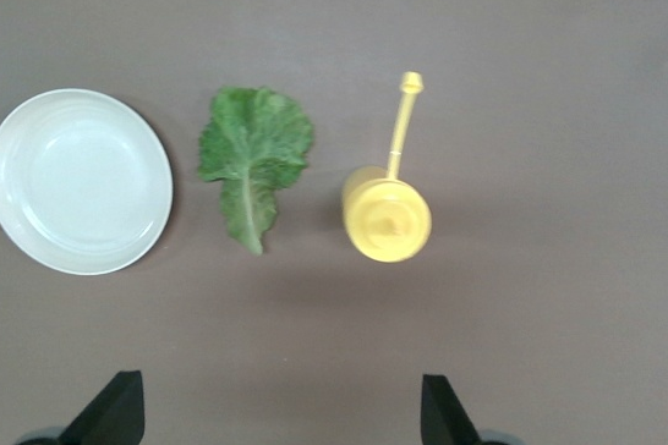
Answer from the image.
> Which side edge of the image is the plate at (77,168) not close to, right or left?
Right.
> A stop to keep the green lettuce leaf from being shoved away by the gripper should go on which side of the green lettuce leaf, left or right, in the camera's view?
Left.
